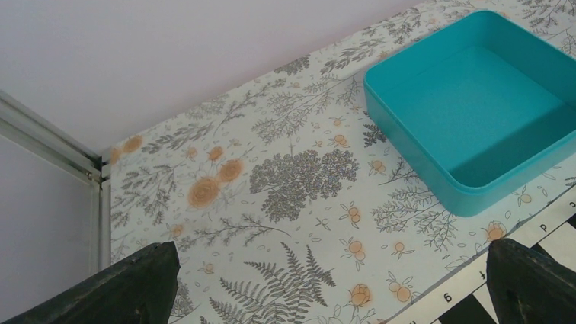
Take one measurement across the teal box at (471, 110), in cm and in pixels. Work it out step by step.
Actual span ≈ 19.4 cm
Edge pixels: (402, 154), (563, 53)
Span in pixels = √((563 − 402)² + (154 − 53)²) = 190 px
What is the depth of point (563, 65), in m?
0.339
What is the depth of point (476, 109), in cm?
38.3
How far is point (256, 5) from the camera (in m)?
0.436
